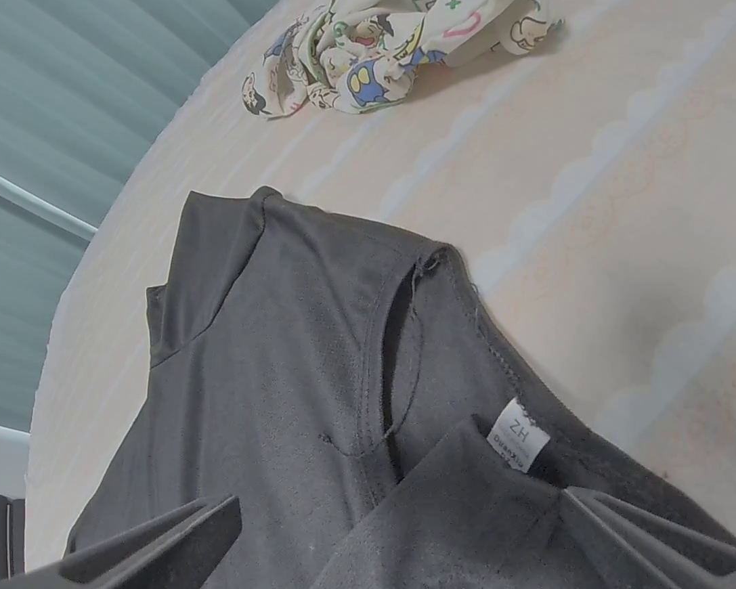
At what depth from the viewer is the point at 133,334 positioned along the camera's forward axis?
367mm

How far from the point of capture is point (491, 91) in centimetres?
18.5

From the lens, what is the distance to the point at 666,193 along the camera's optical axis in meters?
0.108

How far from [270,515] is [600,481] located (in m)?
0.145

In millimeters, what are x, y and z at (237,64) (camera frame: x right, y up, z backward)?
(-291, 509, -684)

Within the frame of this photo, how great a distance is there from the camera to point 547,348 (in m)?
0.115

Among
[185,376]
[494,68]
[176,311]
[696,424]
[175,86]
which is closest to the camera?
[696,424]

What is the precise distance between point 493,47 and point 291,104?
206mm

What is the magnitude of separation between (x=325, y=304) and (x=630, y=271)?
0.138 metres

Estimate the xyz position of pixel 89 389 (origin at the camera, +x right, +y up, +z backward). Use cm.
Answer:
(-40.8, -12.9, -42.4)

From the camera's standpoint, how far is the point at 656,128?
119 mm

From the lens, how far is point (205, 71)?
3.975 feet

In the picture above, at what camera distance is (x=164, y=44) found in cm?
107.4

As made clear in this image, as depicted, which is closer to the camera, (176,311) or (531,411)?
(531,411)

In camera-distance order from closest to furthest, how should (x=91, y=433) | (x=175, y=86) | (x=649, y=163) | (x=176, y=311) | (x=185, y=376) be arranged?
1. (x=649, y=163)
2. (x=185, y=376)
3. (x=176, y=311)
4. (x=91, y=433)
5. (x=175, y=86)

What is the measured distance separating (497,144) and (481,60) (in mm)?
86

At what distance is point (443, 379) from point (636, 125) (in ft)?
0.472

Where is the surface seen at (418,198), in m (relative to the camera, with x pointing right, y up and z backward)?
(0.026, 0.051, -0.182)

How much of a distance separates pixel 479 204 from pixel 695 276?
3.76 inches

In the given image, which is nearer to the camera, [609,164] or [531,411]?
[531,411]

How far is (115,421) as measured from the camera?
12.66 inches

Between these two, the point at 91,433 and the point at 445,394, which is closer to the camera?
the point at 445,394

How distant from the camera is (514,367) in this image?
11.5 cm
